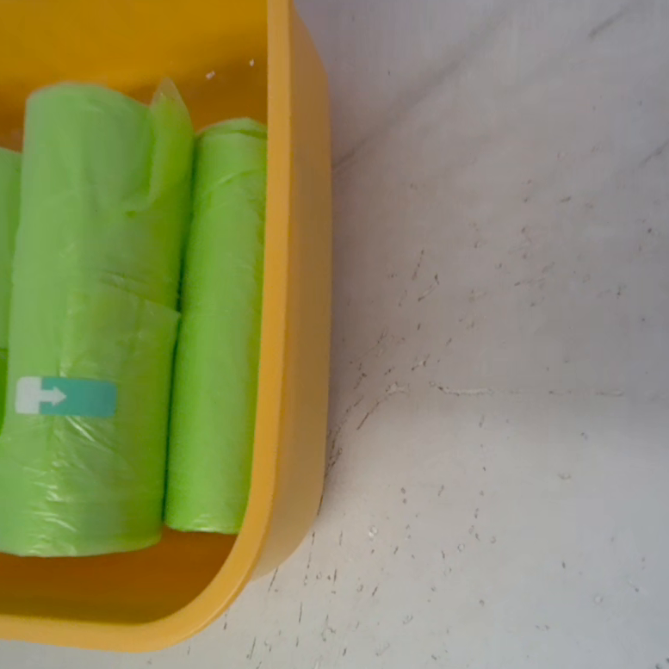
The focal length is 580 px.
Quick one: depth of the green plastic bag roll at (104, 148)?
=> 17.5 centimetres
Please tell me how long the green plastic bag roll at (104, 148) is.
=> 12.9 centimetres
